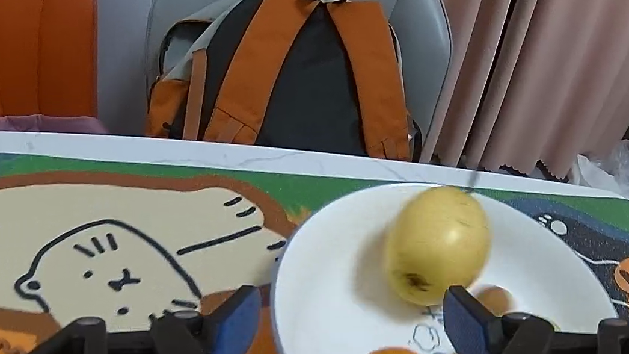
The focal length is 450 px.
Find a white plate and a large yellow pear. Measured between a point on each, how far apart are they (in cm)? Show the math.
White plate: at (337, 309), depth ~ 23.5 cm
Large yellow pear: at (437, 241), depth ~ 23.4 cm
Gap in the image plane ~ 6.5 cm
Depth gap = 23.5 - 23.4 = 0.1 cm
Distance = sqrt(gap in the image plane**2 + depth gap**2) = sqrt(6.5**2 + 0.1**2) = 6.5 cm
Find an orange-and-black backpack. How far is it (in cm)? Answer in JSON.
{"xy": [276, 70], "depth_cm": 55.9}
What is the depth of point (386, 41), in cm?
59.3
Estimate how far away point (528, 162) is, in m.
1.787
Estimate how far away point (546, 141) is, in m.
1.759
